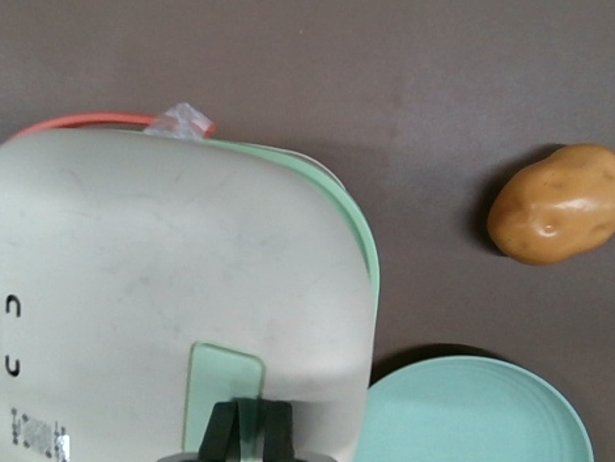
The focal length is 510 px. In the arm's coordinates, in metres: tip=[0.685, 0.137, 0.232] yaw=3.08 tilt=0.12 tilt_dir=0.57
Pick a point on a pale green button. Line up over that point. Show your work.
Pale green button: pixel (224, 385)
Going straight down, the gripper lands at: (256, 417)
Offset right in the image ≈ -0.011 m
Offset up in the image ≈ 0.009 m
Image right, in the arm's axes = (cos(yaw), sin(yaw)) = (cos(3.08), sin(3.08)) = (-0.998, 0.062)
Image up, in the arm's axes = (-sin(yaw), cos(yaw)) = (-0.062, -0.998)
Move = offset right × image right + offset up × image up = -0.011 × (-0.998, 0.062) + 0.009 × (-0.062, -0.998) = (0.010, -0.010) m
Goal = tip + move = (0.685, 0.137) + (0.010, -0.010) = (0.695, 0.127) m
Length of the move = √(0.010² + (-0.010)²) = 0.014 m
Lined up to begin with (within 0.02 m)? 0.014 < 0.02, so yes
